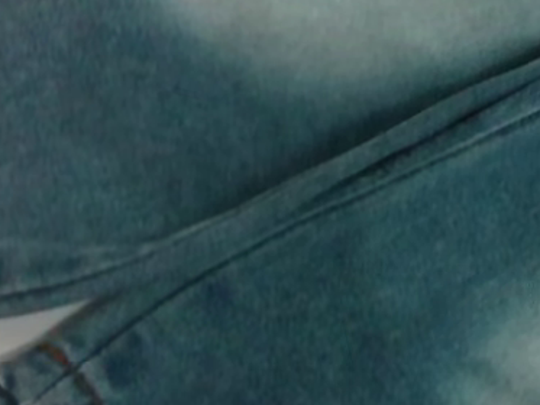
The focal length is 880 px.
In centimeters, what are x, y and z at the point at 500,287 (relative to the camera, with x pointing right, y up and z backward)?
(6.6, -2.4, -25.0)

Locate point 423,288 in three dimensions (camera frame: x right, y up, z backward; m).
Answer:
(0.044, -0.025, -0.249)

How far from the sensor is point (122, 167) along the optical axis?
25.2 centimetres

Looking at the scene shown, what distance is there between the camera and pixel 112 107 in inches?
10.09

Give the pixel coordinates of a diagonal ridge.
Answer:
[459, 117]

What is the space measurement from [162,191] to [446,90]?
3.54 inches

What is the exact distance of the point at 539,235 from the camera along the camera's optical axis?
25.5 centimetres

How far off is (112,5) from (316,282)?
10.0cm

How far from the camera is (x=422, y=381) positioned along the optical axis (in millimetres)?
242

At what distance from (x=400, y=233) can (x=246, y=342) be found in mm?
54

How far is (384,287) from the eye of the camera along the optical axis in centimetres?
24.9

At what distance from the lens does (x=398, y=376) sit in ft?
0.794

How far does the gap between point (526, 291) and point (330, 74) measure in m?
0.086

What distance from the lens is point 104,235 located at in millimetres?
247

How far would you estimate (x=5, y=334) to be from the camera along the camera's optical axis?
0.240m
